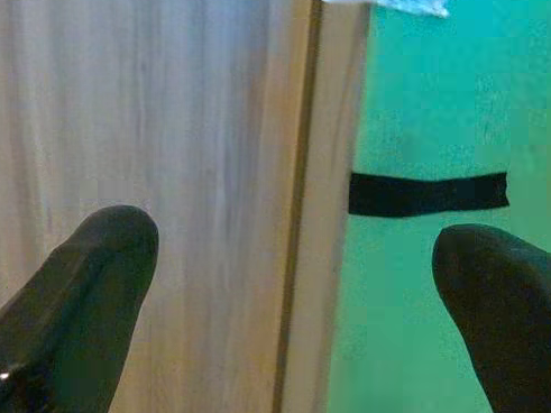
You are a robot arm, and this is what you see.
camera range to pixel (18, 187) (inches) ... 15.8
pixel (21, 131) depth estimate (inches) ... 15.1
real distance pixel (342, 242) to pixel (18, 187) (inches) ... 12.9
larger camera distance pixel (342, 242) or pixel (487, 375) ... pixel (342, 242)
depth to pixel (541, 361) (inches) ... 2.7
distance from pixel (397, 14) to pixel (541, 361) (inches) ... 5.7
pixel (245, 372) vs pixel (397, 14) nearer camera ... pixel (397, 14)
